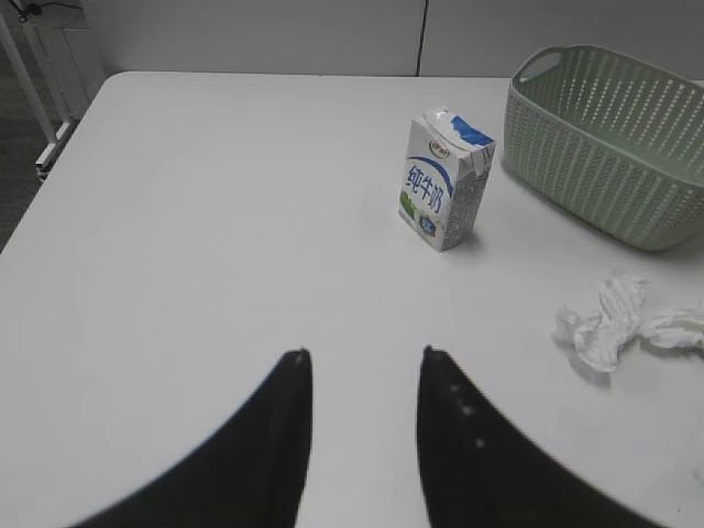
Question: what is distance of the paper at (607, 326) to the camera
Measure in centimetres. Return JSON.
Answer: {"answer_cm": 43.5}

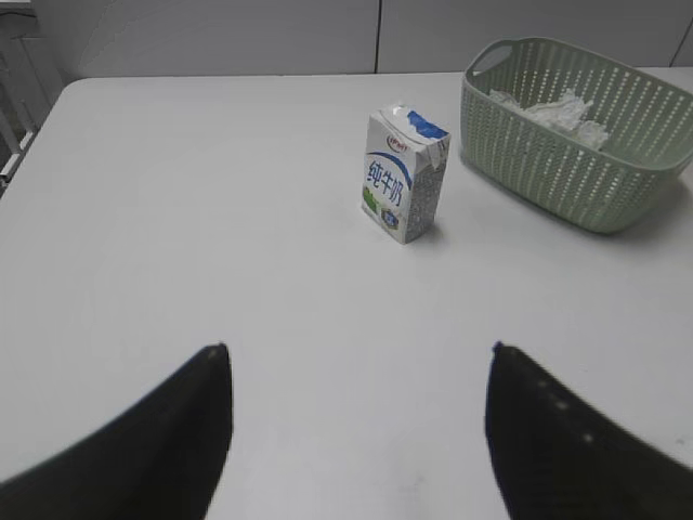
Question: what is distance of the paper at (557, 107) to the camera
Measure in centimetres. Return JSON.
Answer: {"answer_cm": 57.1}

